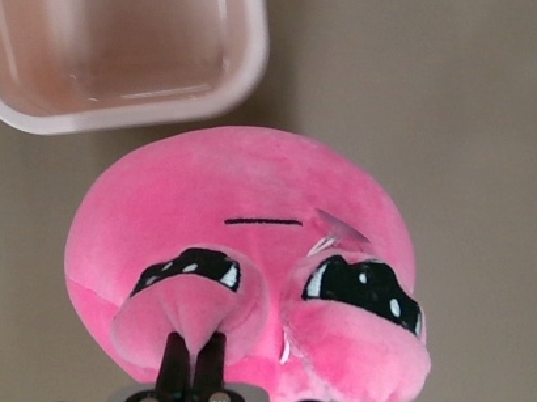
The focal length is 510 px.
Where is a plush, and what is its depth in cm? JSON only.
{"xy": [242, 232], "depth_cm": 20.9}
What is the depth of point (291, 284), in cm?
18.4
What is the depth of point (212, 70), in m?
0.54
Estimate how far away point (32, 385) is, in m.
0.57
